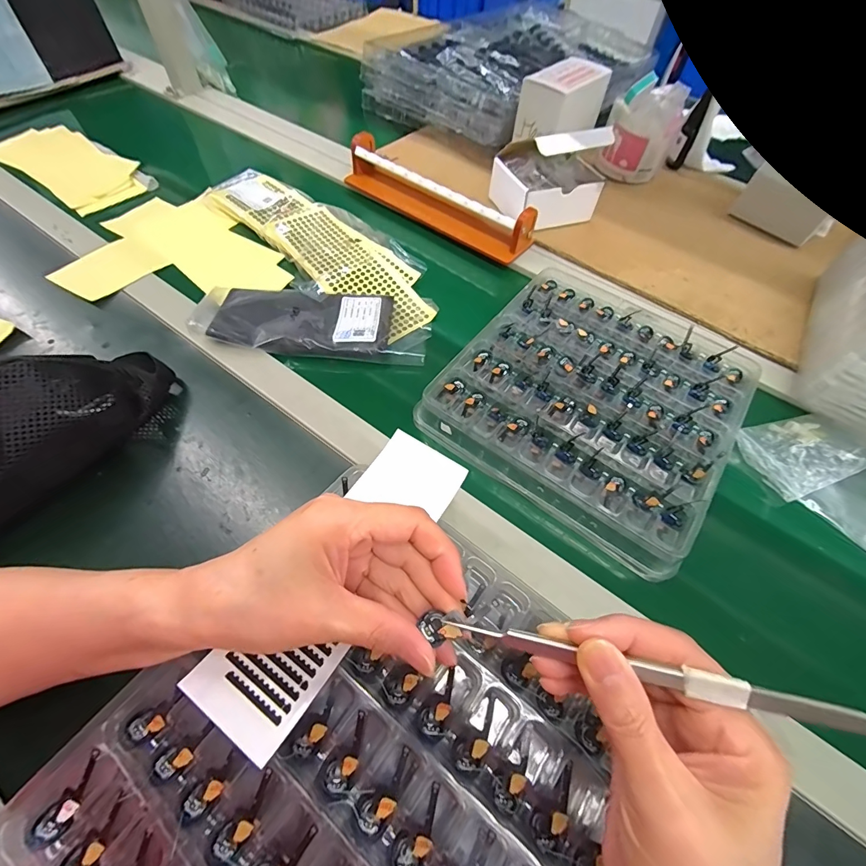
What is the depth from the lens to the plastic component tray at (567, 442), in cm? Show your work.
Edge pixels: (440, 371), (697, 538)
Actual size across the view: about 30.6 cm
Size in the image = sqrt((697 - 440)^2 + (538 - 371)^2) = 306 px
Focal length: about 410 px
Distance = focal length * actual size / size in the image = 410 * 30.6 / 306 = 41.0 cm
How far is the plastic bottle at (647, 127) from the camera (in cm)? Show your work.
Edge pixels: (654, 71), (607, 178)
Actual size across the view: about 17.8 cm
Size in the image = sqrt((654 - 607)^2 + (178 - 71)^2) = 117 px
Distance = focal length * actual size / size in the image = 410 * 17.8 / 117 = 62.4 cm
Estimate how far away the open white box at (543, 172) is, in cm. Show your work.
Edge pixels: (490, 178), (604, 178)
Actual size across the view: about 15.2 cm
Size in the image = 604 - 490 = 114 px
Distance = focal length * actual size / size in the image = 410 * 15.2 / 114 = 54.7 cm
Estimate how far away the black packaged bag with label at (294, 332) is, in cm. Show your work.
Edge pixels: (191, 315), (428, 336)
Actual size across the view: about 26.6 cm
Size in the image = sqrt((428 - 191)^2 + (336 - 315)^2) = 238 px
Distance = focal length * actual size / size in the image = 410 * 26.6 / 238 = 45.8 cm
